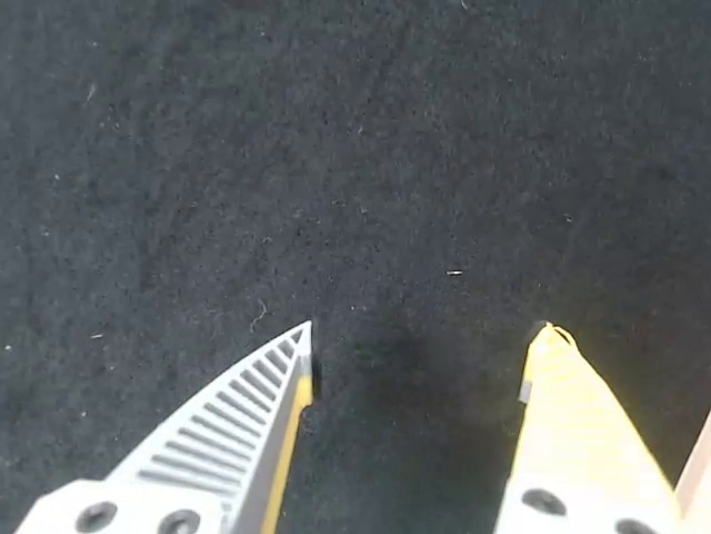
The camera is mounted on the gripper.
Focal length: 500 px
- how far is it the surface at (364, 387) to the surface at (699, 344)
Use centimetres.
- about 10.9 centimetres
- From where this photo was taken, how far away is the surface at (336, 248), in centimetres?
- about 16.2 centimetres
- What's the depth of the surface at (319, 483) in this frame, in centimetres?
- about 15.4 centimetres
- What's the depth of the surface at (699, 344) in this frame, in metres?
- about 0.164 metres
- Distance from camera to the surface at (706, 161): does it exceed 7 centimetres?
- yes
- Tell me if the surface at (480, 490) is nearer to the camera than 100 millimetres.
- no
